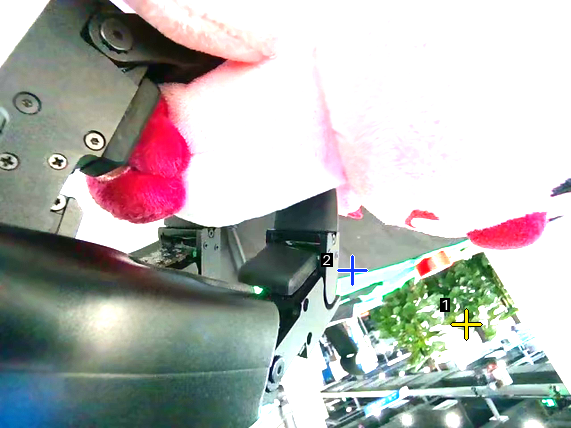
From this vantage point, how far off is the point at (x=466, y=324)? Approx. 3.37 m
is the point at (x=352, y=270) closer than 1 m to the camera Yes
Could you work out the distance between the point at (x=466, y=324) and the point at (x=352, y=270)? Approx. 3.14 m
